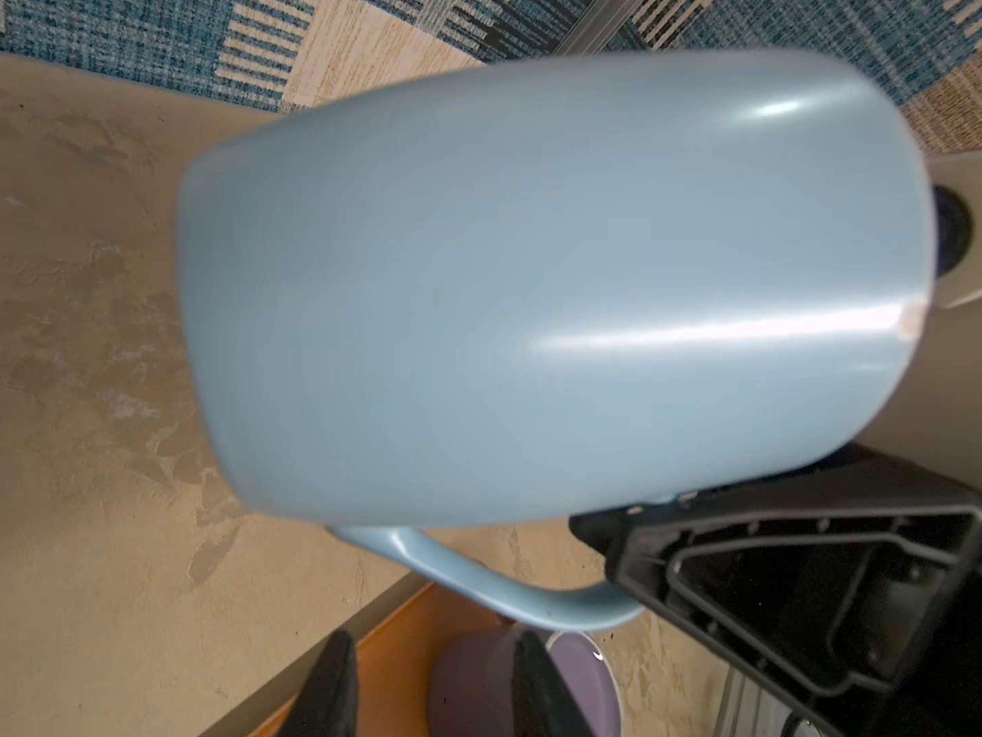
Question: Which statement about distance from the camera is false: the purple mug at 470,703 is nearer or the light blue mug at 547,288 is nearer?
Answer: the purple mug is nearer

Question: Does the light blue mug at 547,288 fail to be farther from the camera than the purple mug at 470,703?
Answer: yes

